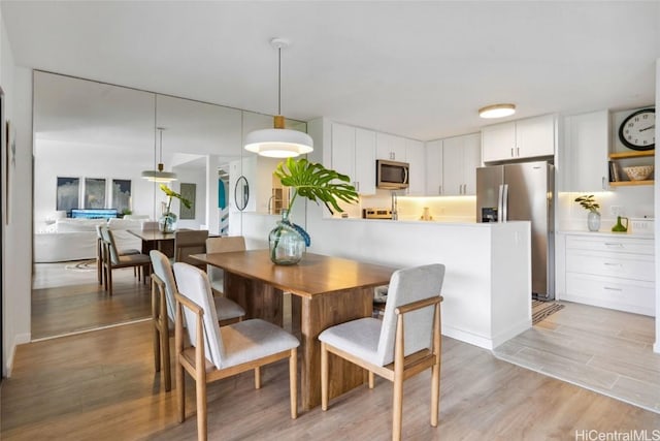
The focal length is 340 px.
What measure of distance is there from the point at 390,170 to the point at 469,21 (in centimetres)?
321

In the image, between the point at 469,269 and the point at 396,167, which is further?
the point at 396,167

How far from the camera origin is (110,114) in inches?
136

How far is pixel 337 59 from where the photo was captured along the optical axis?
268 centimetres

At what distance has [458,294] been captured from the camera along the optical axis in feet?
9.81

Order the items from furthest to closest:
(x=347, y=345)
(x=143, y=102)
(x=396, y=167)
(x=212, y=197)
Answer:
(x=396, y=167), (x=212, y=197), (x=143, y=102), (x=347, y=345)

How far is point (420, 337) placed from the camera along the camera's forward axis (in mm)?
1698

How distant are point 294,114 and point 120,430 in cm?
361

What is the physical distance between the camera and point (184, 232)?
373 centimetres

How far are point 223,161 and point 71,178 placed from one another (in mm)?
1524

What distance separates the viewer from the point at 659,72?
267 cm

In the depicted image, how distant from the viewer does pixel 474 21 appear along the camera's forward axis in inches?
84.3

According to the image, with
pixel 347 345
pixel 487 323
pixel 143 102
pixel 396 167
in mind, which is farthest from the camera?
pixel 396 167

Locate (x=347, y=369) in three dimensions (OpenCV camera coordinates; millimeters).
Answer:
(106, 927, 2109)

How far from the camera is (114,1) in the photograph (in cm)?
193

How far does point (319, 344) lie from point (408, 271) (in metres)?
0.77

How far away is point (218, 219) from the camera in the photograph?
4.15 meters

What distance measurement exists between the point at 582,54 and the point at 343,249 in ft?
9.26

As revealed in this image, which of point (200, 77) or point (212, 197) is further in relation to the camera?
point (212, 197)

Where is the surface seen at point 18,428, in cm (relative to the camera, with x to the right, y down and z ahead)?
(-162, 108, 176)

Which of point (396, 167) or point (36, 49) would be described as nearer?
point (36, 49)

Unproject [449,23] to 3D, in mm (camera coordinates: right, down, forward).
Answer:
(763, -1261, 2164)

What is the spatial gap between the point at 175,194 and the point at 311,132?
1960 millimetres
